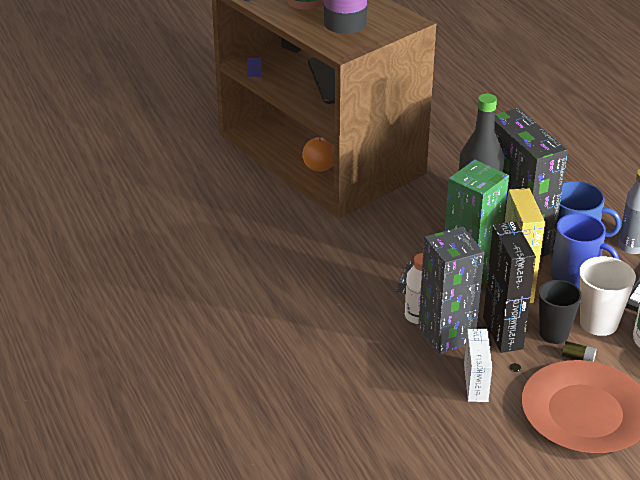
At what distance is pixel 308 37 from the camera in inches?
88.09

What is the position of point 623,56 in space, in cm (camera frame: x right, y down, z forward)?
(66.9, -40.5, 283.1)

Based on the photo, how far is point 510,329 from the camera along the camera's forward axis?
6.739 ft

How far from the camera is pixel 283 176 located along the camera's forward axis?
2.46 meters

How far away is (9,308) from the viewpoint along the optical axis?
7.112 ft

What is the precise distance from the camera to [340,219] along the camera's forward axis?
2.36m

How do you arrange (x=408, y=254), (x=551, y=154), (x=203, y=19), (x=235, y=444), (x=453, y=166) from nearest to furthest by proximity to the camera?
(x=235, y=444), (x=551, y=154), (x=408, y=254), (x=453, y=166), (x=203, y=19)

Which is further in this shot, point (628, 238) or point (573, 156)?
point (573, 156)

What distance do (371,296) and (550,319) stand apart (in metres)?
0.31

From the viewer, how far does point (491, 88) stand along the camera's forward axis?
2.73 metres

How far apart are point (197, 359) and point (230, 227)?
1.149 ft

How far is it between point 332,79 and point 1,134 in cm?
69.3

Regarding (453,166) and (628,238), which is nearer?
(628,238)

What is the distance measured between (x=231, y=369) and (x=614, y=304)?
2.046ft

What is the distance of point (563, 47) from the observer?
2862mm

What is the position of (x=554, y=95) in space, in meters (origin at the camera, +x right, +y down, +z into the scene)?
(0.494, -0.304, 2.703)

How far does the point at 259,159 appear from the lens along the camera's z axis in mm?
2500
